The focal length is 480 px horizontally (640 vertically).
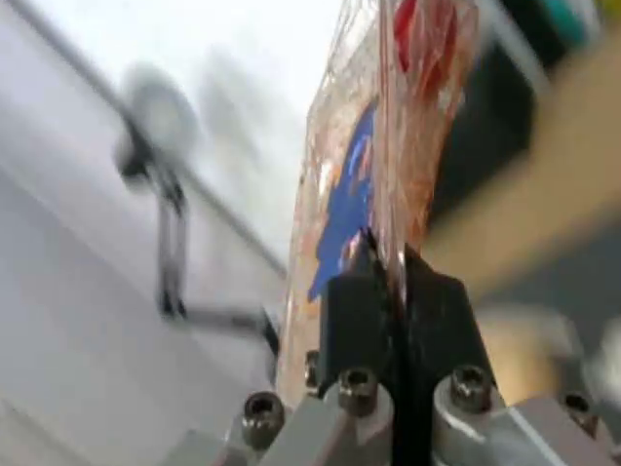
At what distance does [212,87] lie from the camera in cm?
87.9

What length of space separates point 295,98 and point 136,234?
0.579m

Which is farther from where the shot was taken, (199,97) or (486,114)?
(199,97)

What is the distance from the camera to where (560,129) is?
0.607 m

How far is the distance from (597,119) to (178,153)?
617mm

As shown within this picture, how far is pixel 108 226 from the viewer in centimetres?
123.8

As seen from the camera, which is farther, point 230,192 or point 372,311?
point 230,192

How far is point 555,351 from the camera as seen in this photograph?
42.0 centimetres

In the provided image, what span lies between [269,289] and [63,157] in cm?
53.4

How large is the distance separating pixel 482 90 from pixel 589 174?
0.165 m

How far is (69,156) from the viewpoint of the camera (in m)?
1.140

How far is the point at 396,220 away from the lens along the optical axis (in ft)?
0.447

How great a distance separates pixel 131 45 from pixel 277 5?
318 millimetres

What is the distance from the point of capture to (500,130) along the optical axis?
1.955 ft

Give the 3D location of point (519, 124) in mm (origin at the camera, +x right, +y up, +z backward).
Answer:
(284, 111, -633)

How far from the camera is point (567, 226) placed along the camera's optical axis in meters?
0.496

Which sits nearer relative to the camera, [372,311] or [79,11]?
[372,311]

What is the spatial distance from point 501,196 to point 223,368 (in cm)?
92.0

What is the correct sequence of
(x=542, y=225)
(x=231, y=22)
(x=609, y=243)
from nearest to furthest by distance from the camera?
(x=609, y=243)
(x=542, y=225)
(x=231, y=22)

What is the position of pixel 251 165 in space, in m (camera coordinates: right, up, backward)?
(-0.116, 0.099, -0.952)

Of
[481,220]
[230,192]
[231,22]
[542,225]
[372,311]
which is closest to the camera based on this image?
[372,311]

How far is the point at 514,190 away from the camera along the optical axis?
62.3 centimetres

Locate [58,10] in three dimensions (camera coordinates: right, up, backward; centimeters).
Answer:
(-46.2, 30.7, -91.9)
